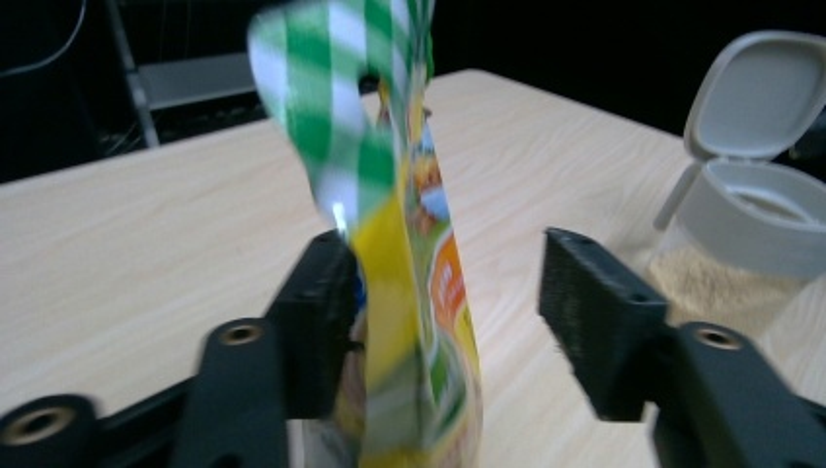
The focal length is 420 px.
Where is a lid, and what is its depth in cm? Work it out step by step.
Location: (758, 104)
Edges: (754, 32), (754, 156)
Apparent span = 156 − 32 = 124 px
Physical span ≈ 8.1 cm
Depth = focal length × physical span / apparent span = 420 × 8.1 / 124 = 27.4 cm
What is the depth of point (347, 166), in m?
0.083
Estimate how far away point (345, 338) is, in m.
0.085
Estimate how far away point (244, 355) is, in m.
0.061
